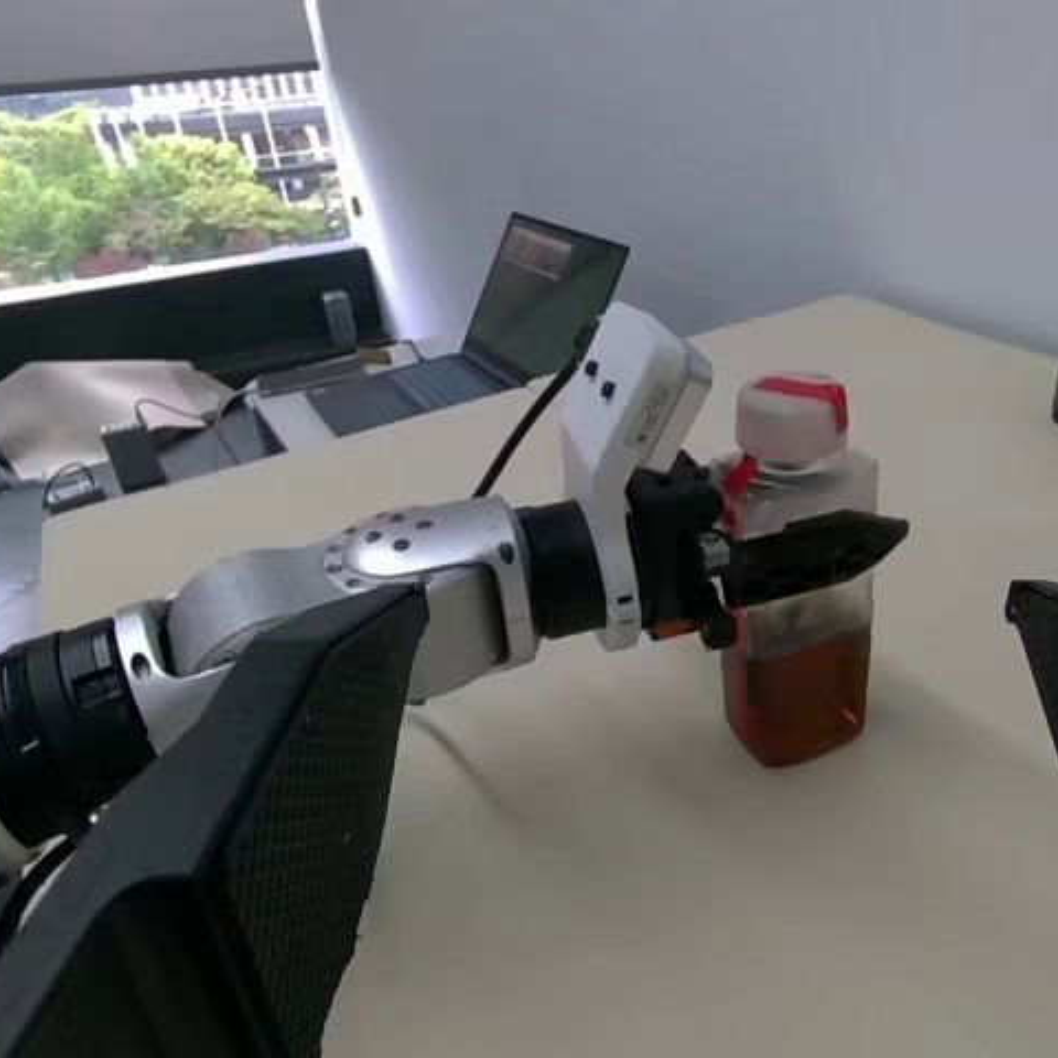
Does the bottle at (801,660) fall inside the left half of the frame? no
If only the right half of the picture were kept, would the bottle at (801,660) be cropped out? no
Scanning the photo from top to bottom, do you reach the bottle at (801,660) before the cap at (790,417)? no
